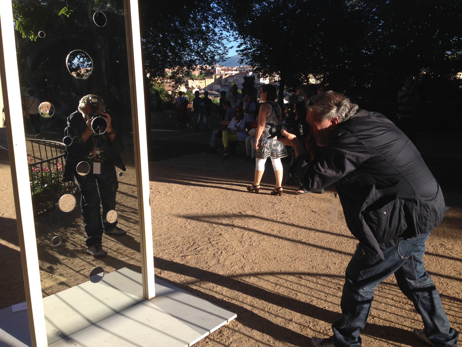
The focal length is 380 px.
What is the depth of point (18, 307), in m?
3.008
